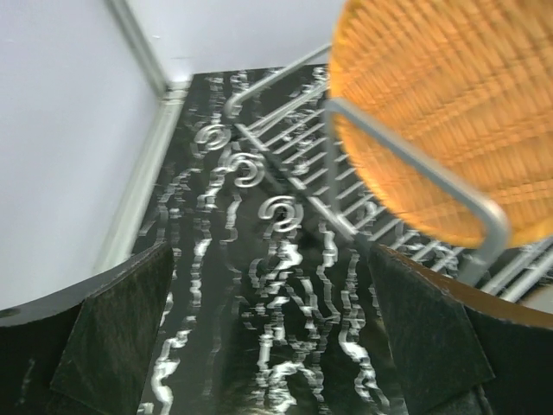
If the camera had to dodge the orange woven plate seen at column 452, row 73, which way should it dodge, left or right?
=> Left
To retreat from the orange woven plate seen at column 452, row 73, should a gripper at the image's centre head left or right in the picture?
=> Left
